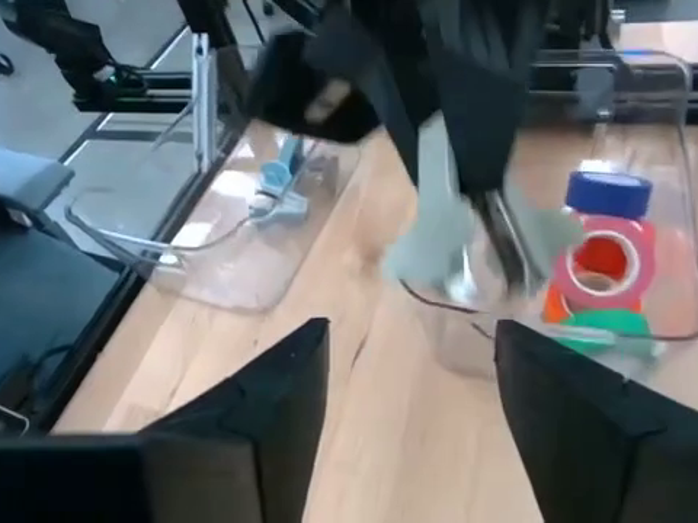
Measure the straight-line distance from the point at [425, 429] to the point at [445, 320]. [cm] Just about 8.7 cm.
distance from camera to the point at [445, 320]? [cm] I'd estimate 36.7 cm.
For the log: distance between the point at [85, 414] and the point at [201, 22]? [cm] Best guess: 40.5 cm.
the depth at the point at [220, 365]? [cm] The depth is 38.9 cm.
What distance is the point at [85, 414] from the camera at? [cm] I'd say 38.8 cm.
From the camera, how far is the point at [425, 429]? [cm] I'd say 32.0 cm.
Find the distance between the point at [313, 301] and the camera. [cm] Depth: 40.7 cm.
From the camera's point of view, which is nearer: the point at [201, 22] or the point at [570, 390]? Pretty sure it's the point at [570, 390].
